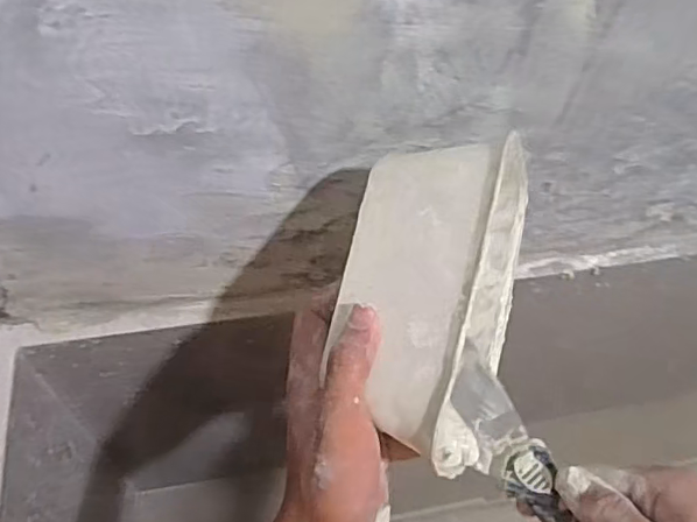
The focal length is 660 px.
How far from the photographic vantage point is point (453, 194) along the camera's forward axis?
338 millimetres

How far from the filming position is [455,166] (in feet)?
1.123

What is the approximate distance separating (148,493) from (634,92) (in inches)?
33.66

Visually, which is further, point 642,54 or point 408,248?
point 642,54

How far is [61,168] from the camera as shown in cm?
37.5

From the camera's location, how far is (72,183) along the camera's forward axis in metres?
0.387

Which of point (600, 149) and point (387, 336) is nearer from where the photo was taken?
point (387, 336)

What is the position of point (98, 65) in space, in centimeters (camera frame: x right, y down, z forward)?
(-12.1, -9.4, 32.1)

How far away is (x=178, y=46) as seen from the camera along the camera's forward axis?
12.64 inches

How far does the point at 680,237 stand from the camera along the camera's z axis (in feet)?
1.905

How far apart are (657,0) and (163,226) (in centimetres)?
32.1

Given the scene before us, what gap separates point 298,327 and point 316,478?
95 millimetres

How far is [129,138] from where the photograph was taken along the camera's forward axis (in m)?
0.365

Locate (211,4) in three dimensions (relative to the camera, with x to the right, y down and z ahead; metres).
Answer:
(-0.063, -0.118, 0.304)

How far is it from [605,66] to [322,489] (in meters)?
0.286

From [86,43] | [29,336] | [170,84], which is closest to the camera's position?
[86,43]

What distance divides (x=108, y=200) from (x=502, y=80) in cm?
24.6

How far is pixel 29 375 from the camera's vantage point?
0.521 meters

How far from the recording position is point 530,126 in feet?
1.386

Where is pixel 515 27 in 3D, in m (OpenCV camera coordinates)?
(0.088, -0.123, 0.351)

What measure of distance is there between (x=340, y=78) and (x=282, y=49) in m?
0.039

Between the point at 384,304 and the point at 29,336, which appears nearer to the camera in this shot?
the point at 384,304

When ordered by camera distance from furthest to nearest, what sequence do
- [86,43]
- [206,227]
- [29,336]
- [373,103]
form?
1. [29,336]
2. [206,227]
3. [373,103]
4. [86,43]
